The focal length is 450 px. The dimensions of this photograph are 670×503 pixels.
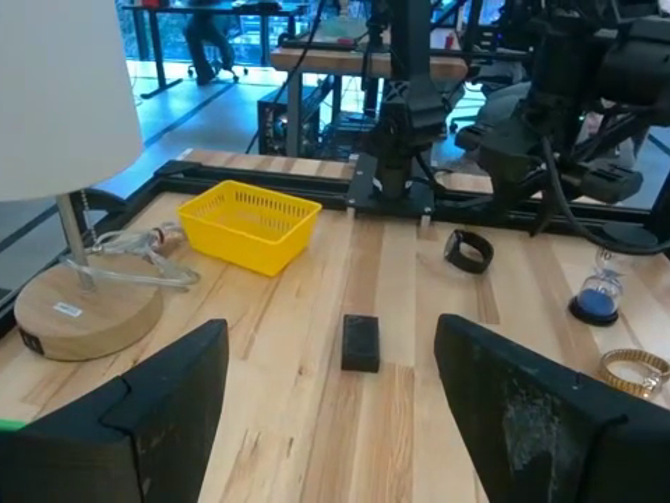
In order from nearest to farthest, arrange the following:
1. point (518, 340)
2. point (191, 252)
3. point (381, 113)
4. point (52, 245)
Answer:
point (518, 340) < point (191, 252) < point (381, 113) < point (52, 245)

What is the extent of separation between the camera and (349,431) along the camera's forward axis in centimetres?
36.6

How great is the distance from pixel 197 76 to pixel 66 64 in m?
4.881

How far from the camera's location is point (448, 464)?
1.141 ft

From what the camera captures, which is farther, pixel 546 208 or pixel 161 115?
pixel 161 115

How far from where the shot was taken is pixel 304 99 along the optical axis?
250.3 cm

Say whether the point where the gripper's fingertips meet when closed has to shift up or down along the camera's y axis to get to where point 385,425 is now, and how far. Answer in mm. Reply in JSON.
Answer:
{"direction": "down", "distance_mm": 123}

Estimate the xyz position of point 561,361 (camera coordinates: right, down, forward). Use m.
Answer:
(0.216, 0.105, 0.449)

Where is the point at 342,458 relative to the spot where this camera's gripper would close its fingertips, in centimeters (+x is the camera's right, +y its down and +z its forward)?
(0.5, 13.9, 23.5)

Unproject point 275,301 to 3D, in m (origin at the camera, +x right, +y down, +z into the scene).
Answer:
(-0.067, 0.055, 0.501)

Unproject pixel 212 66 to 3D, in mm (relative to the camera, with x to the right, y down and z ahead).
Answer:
(-1305, -1967, 4715)

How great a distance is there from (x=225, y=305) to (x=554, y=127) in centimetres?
37.5

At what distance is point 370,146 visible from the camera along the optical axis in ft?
2.135

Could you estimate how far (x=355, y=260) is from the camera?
1.888ft

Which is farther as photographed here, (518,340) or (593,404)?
(518,340)

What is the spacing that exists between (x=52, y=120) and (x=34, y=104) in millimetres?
15

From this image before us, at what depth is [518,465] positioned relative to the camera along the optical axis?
3.04 inches

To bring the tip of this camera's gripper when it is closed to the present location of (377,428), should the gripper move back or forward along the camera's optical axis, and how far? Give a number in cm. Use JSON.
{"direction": "forward", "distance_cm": 26.1}

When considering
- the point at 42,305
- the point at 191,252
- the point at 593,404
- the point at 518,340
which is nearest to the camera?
the point at 593,404

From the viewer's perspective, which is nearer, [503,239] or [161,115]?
[503,239]

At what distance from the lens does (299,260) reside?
0.569 metres

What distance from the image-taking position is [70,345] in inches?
15.50

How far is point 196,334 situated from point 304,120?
252.0 centimetres

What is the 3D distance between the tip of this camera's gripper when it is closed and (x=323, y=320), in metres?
0.372

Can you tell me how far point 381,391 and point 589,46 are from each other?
35.2 centimetres

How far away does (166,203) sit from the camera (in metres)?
0.683

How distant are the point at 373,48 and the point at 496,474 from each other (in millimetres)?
1914
